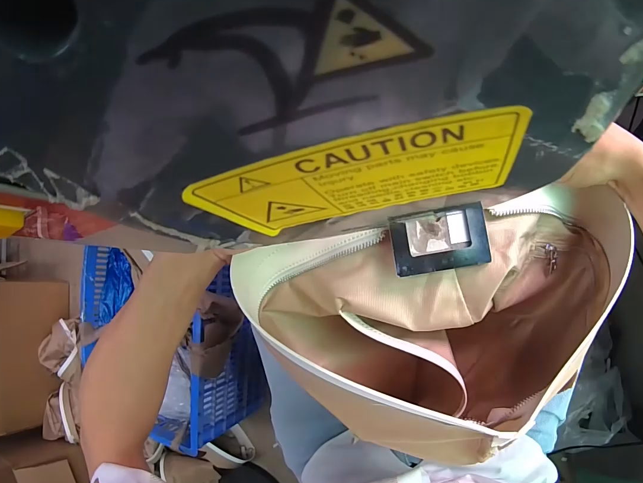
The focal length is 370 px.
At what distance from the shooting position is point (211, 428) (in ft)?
2.688

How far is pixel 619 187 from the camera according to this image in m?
0.199

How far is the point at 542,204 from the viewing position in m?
0.225

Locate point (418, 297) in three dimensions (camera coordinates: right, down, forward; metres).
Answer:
(0.067, 0.039, 0.243)

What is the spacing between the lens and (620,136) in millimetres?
178

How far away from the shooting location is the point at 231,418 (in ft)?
3.061

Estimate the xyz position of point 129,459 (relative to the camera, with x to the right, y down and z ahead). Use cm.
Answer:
(-18.2, 19.0, 25.4)

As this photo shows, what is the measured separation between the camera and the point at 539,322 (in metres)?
0.337

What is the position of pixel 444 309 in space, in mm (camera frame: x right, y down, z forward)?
(83, 46, 235)

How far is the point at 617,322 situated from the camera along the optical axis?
0.728 metres

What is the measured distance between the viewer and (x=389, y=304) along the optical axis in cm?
24.8

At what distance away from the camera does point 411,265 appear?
230mm
